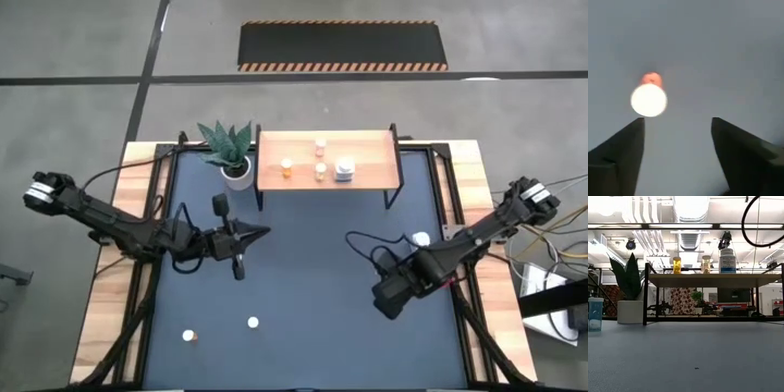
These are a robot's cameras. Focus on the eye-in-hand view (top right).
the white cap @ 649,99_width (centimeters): 2.9
